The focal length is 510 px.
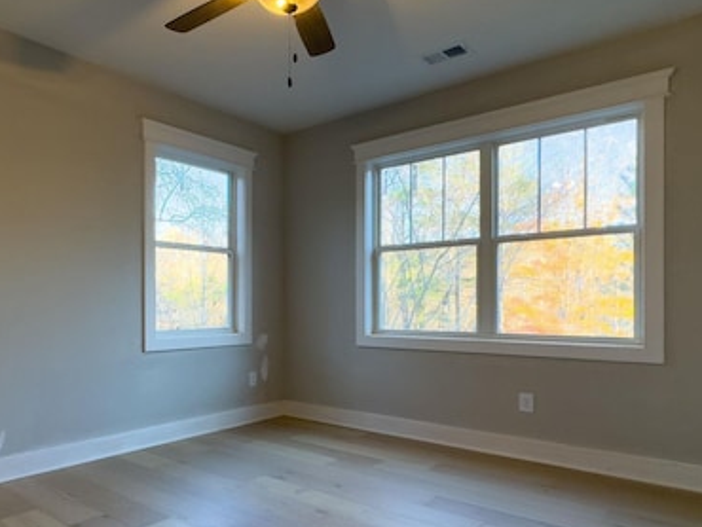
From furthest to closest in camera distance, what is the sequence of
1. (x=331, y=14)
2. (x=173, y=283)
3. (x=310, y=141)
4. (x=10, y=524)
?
(x=310, y=141), (x=173, y=283), (x=331, y=14), (x=10, y=524)

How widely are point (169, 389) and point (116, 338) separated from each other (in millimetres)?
598

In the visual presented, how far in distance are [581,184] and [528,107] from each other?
608 millimetres

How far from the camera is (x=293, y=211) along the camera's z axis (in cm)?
471

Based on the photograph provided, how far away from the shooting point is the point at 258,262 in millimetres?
4458

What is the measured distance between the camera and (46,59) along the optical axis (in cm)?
299

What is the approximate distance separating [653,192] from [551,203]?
1.81 ft

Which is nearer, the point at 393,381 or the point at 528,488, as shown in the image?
the point at 528,488

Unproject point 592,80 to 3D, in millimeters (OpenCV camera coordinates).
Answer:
(1410, -1083, 3497)

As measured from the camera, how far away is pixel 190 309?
152 inches

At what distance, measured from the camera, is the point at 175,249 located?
3779 mm

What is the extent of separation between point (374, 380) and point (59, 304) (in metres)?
2.44

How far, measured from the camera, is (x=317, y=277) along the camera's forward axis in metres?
4.53

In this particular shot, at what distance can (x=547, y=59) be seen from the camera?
365 cm

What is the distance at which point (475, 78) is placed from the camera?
387 centimetres

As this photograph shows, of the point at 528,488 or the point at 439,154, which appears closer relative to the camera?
the point at 528,488

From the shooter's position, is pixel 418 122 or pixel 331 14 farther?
pixel 418 122

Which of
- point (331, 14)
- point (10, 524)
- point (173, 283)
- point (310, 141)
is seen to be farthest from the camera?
point (310, 141)

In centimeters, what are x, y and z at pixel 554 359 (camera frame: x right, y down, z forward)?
(126, 63, 349)

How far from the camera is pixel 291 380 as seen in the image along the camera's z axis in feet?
15.2

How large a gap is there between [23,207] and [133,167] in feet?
2.73

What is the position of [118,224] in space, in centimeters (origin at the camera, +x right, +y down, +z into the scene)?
(-160, -26, 332)

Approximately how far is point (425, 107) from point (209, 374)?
2.64m
